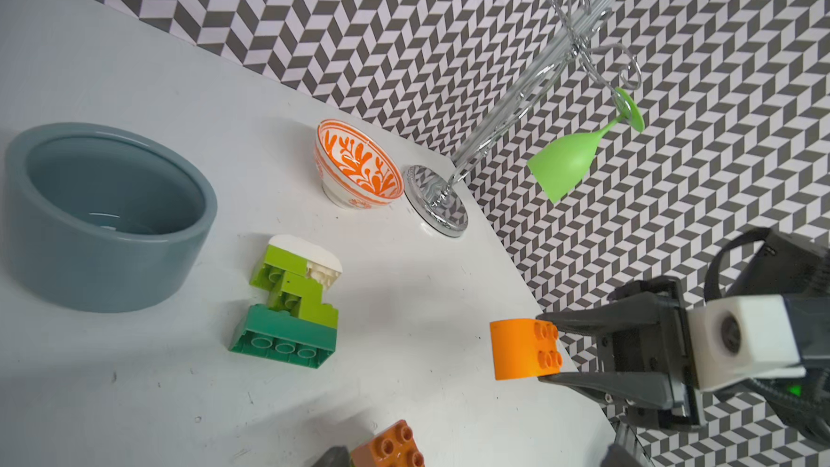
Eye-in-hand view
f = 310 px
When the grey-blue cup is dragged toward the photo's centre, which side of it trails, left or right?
Left.
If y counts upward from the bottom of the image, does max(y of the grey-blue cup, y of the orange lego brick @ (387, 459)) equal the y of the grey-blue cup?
Yes.
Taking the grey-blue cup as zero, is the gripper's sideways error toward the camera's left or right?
Right.
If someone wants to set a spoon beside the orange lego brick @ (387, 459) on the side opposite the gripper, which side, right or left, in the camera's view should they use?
Left.
